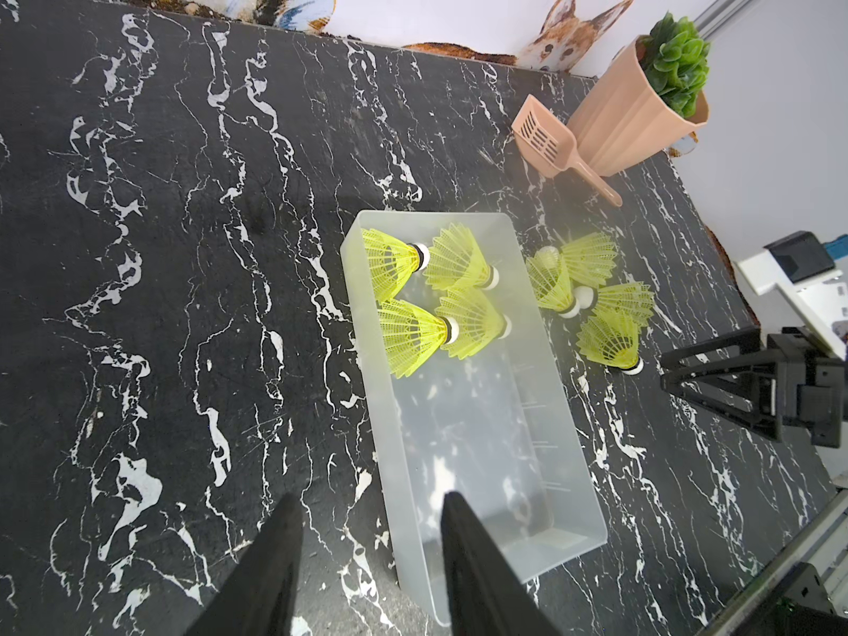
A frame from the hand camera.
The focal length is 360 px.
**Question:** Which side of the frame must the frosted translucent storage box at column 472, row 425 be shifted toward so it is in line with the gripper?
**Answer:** left

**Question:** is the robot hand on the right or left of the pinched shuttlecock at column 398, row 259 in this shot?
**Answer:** left

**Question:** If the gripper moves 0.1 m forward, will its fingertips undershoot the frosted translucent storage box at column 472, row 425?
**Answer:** Yes

